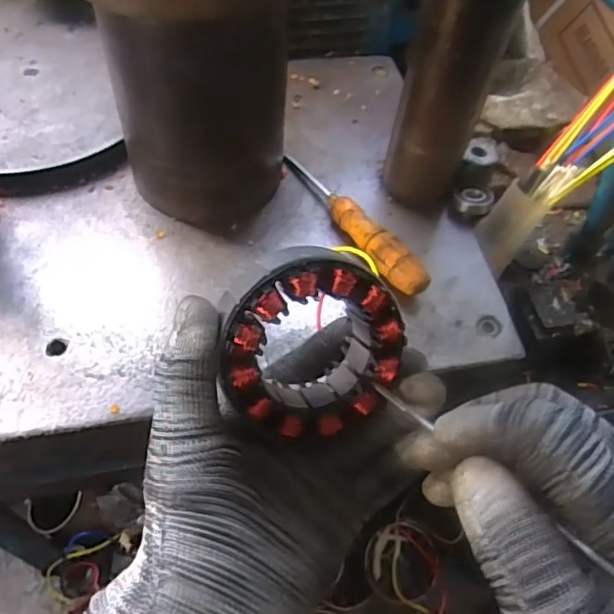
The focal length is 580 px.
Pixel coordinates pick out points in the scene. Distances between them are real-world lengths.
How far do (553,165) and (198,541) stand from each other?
0.462 meters

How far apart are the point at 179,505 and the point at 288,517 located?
5.3 cm

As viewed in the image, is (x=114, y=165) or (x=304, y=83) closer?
(x=114, y=165)

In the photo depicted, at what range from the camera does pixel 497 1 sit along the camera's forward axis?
366 mm

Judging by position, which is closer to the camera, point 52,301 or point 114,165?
point 52,301

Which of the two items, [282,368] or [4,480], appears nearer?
[282,368]

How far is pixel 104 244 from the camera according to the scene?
468 mm

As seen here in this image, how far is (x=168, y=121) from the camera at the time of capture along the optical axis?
404mm

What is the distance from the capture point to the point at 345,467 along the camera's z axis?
0.283m

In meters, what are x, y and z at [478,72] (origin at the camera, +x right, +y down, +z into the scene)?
(0.121, -0.166, 0.411)

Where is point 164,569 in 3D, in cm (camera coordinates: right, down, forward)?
(-5.5, 10.0, 22.2)

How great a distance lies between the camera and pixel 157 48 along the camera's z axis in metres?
0.359

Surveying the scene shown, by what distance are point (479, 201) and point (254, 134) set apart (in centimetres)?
20.4

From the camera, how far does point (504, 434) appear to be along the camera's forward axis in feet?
0.674

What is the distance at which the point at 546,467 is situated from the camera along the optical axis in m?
0.196

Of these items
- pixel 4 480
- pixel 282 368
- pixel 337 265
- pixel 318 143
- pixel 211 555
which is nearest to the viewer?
pixel 211 555

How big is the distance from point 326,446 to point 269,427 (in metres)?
0.033

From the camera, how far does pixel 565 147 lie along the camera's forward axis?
530 millimetres

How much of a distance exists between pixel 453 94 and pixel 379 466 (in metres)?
0.283

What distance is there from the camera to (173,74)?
371 millimetres

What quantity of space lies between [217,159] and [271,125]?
60 millimetres

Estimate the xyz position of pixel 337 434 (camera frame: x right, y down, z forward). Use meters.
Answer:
(0.014, 0.061, 0.278)

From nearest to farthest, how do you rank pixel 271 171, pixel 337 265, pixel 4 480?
pixel 337 265, pixel 4 480, pixel 271 171
